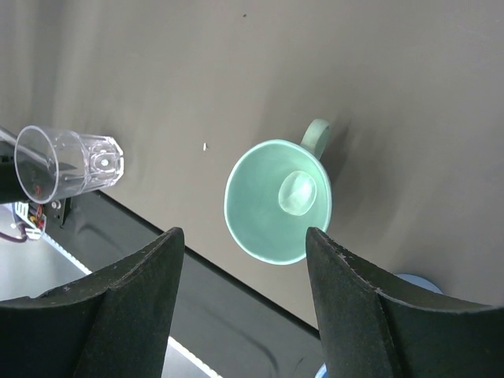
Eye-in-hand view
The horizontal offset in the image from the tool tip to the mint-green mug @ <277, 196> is 1 inch right.
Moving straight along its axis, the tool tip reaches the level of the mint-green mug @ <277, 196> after 4 inches.
